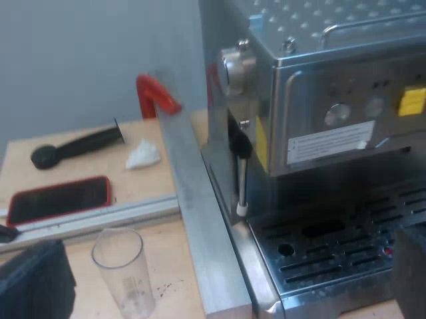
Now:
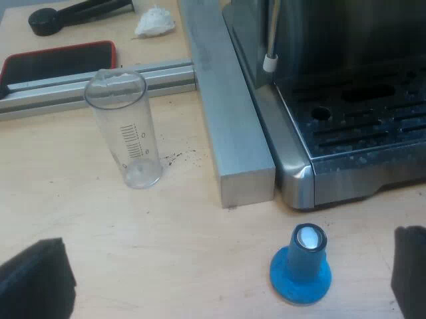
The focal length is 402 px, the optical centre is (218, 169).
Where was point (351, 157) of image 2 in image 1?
[313, 292]
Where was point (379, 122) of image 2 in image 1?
[333, 257]
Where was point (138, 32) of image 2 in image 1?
[128, 166]
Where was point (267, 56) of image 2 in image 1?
[239, 204]
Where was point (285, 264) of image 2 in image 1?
out of view
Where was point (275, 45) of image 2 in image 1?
[245, 196]
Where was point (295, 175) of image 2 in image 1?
[268, 310]
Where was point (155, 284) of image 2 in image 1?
out of view
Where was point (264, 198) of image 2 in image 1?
out of view
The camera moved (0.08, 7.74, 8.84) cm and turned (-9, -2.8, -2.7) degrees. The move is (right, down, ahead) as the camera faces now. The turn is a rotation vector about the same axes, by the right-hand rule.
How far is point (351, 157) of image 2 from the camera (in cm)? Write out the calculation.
In image 1: (313, 292)
Lens distortion: small
Without the rotation = (313, 292) rotated by (9, 2.8, 2.7) degrees = (326, 231)
Shift in y = 231 - 157 = 74 px
Pixels from centre = 231 - 169 = 62 px
Depth = (focal length * move down - pixels from centre * move ahead) / shift = (402 * 7.74 - 62 * 8.84) / 74 = (3111.48 - 548.08) / 74 = 2563.4 / 74 = 34.6 cm
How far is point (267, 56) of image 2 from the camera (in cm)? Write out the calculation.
In image 1: (239, 204)
Lens distortion: small
Without the rotation = (239, 204) rotated by (9, 2.8, 2.7) degrees = (259, 142)
Shift in y = 142 - 56 = 86 px
Pixels from centre = 142 - 169 = -27 px
Depth = (focal length * move down - pixels from centre * move ahead) / shift = (402 * 7.74 - (-27) * 8.84) / 86 = (3111.48 - (-238.68)) / 86 = 3350.16 / 86 = 39.0 cm
